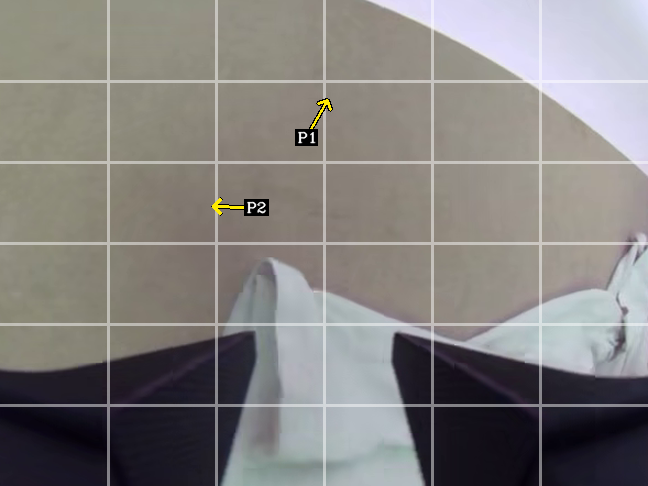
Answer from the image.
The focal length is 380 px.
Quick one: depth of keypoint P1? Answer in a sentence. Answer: It's roughly 7.5 inches from the lens.
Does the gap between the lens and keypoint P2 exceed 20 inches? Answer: no
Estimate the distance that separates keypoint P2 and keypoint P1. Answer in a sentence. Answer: They're about 3.3 inches apart.
